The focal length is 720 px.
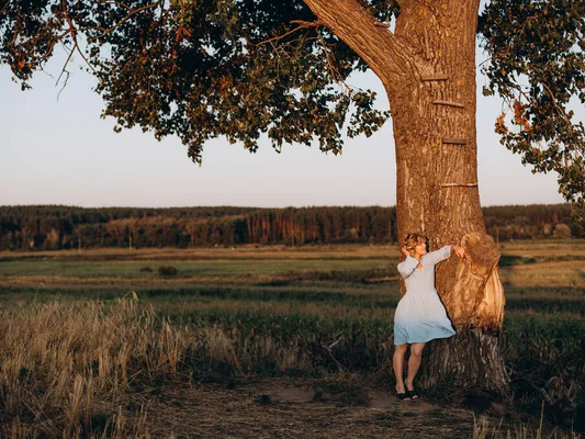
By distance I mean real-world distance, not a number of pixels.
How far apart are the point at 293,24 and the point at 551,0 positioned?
3.98m

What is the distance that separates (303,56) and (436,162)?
284cm

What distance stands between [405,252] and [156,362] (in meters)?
3.29

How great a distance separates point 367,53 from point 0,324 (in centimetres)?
634

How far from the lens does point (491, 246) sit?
8229 mm

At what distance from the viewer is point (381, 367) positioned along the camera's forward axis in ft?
30.4

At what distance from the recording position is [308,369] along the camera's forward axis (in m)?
9.75

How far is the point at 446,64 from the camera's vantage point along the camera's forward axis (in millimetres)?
8668

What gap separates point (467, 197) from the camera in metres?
8.51

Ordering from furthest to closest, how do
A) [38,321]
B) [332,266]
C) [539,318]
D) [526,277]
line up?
[332,266]
[526,277]
[539,318]
[38,321]

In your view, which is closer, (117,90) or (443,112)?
(443,112)

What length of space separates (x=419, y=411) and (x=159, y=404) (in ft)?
8.83

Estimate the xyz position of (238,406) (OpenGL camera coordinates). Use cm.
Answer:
(-56, -194, -749)

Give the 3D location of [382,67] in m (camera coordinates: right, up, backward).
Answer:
(1.11, 1.87, -8.85)

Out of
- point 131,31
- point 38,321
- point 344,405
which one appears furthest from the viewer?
point 131,31

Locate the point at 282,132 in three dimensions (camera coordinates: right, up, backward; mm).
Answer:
(-159, 1406, -11610)

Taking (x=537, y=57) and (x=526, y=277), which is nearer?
(x=537, y=57)

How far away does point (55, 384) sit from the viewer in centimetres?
757

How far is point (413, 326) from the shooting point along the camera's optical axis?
325 inches

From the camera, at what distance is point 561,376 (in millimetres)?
8618

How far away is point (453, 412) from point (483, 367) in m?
1.04

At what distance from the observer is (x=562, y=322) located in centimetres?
1756

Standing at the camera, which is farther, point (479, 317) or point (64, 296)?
point (64, 296)
